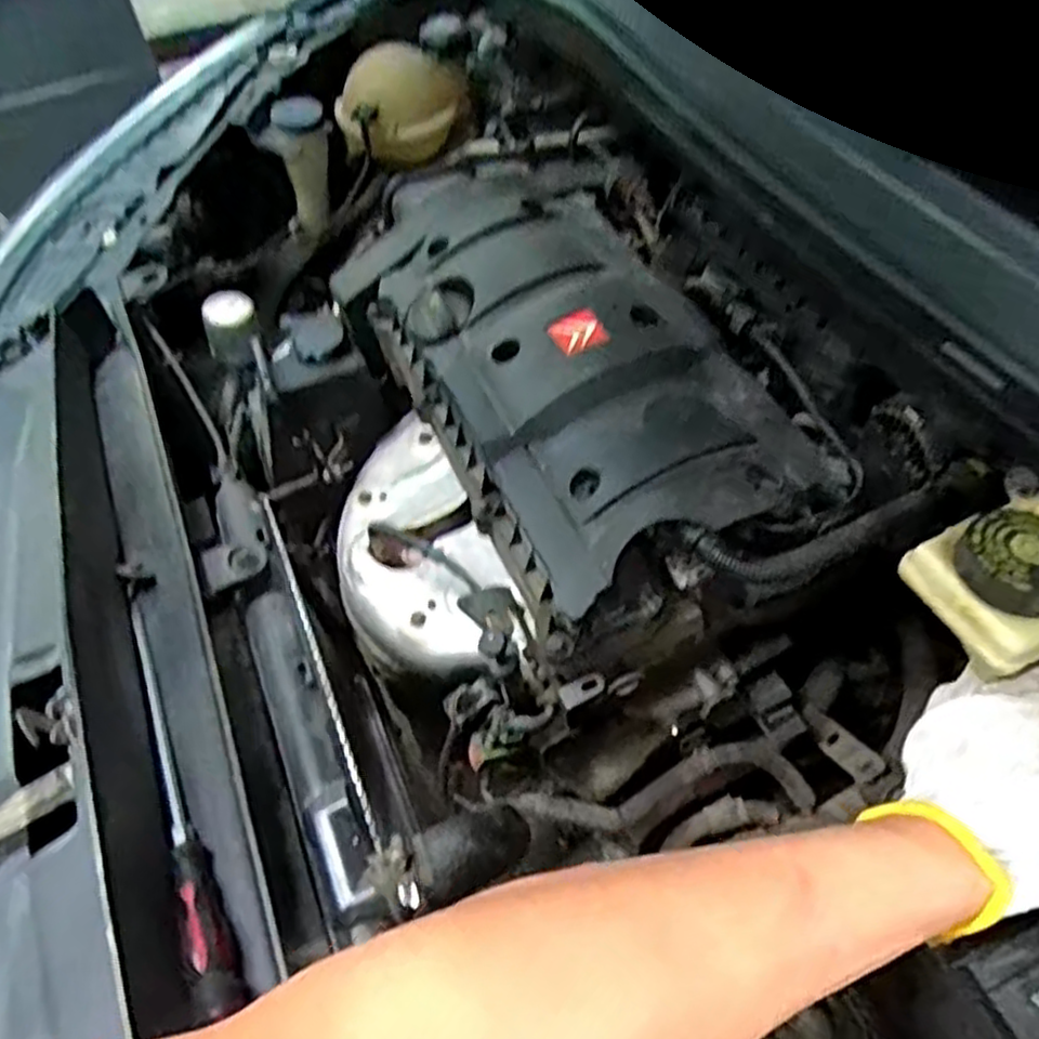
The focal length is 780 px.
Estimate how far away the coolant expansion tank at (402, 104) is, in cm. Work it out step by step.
Edge pixels: (334, 104), (469, 104)
Physical size ≈ 16.0 cm
Size in the image = 469 − 334 = 135 px
Depth = focal length × physical size / size in the image = 780 × 16.0 / 135 = 92.4 cm
